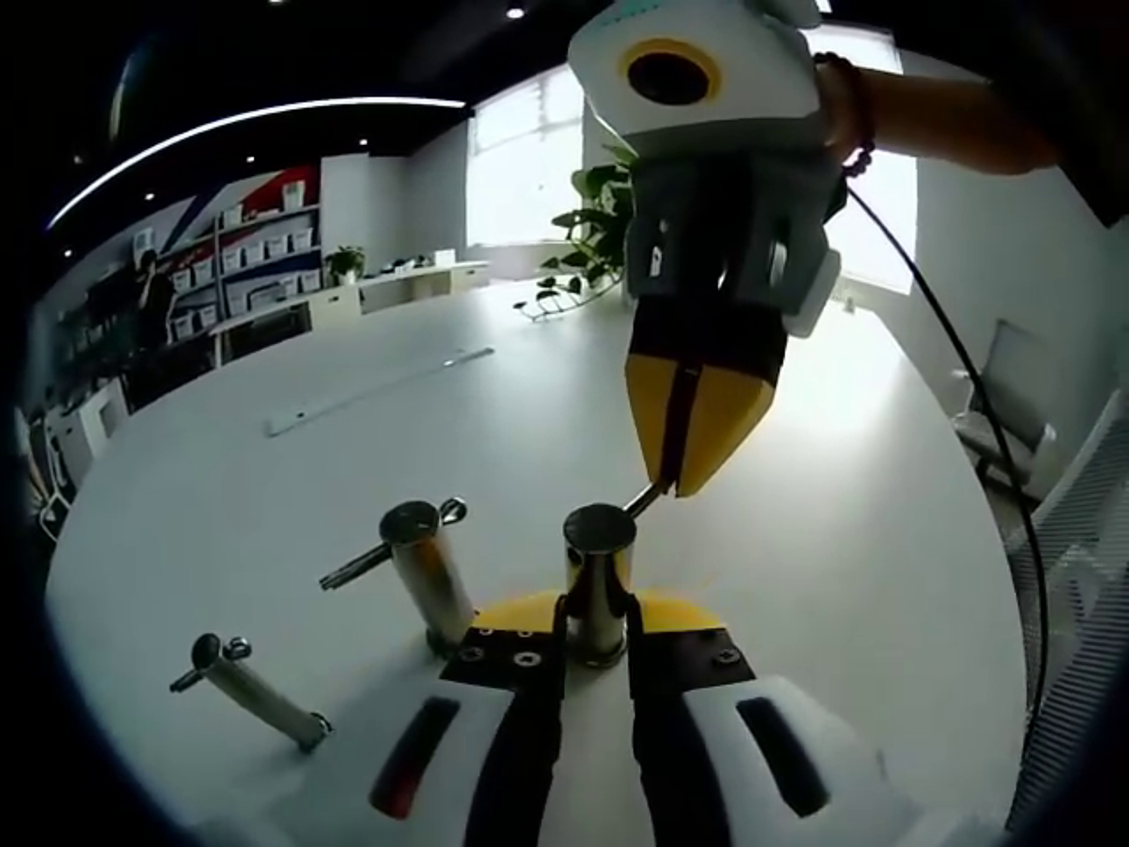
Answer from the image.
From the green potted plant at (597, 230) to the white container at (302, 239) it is 496 centimeters.
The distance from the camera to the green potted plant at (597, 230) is 68 centimeters.
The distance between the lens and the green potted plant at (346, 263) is 243 centimeters.
